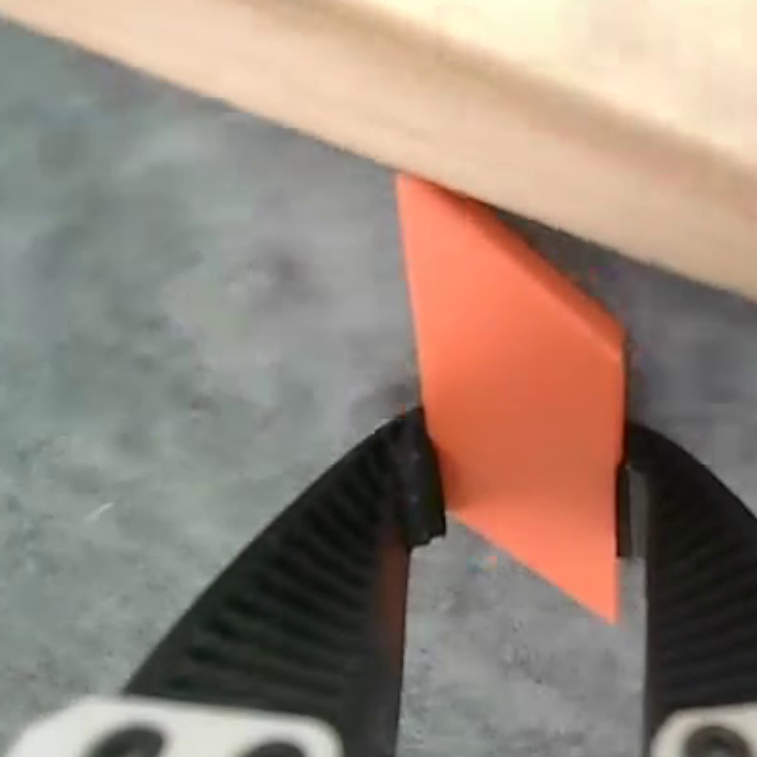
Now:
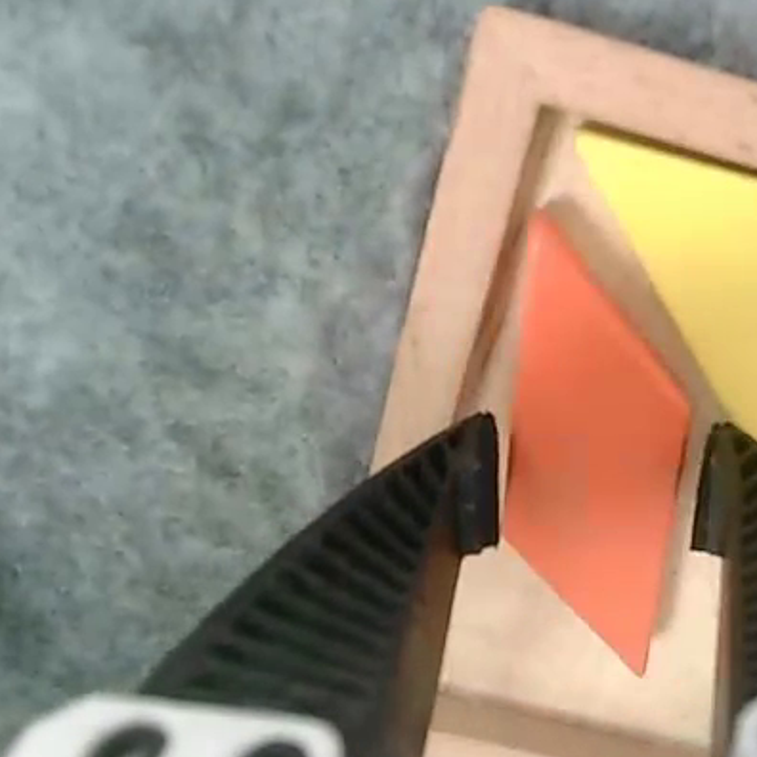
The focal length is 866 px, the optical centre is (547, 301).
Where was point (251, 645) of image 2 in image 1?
on the gripper
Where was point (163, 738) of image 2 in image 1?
on the gripper
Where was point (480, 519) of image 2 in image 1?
on the gripper
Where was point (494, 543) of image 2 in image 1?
on the gripper
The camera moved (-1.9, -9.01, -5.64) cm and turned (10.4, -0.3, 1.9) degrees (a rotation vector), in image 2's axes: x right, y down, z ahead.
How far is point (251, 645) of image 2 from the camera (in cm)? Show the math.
In image 1: it moves with the camera, so can't triangulate
Estimated depth ~ 8.4 cm
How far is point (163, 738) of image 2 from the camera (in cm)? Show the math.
In image 1: it moves with the camera, so can't triangulate
Estimated depth ~ 7.2 cm
